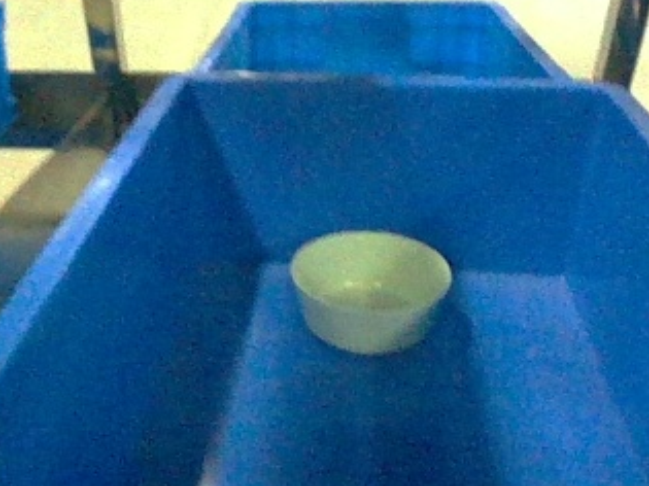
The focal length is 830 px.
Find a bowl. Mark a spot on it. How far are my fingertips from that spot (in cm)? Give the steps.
Where the fingertips would meet: at (325, 404), depth ≈ 10.1 cm
Bowl: at (371, 289), depth ≈ 67.0 cm
Forward = object depth - fingertip depth = 67.0 - 10.1 = 56.9 cm
Right of the fingertips ≈ 8.8 cm
Down from the fingertips ≈ 3.5 cm
Total distance = sqrt(forward^2 + right^2 + down^2) = sqrt(56.9^2 + 8.8^2 + 3.5^2) = 57.7 cm
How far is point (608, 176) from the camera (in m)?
0.61
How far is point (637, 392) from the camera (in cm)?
52.9
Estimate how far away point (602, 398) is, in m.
0.56
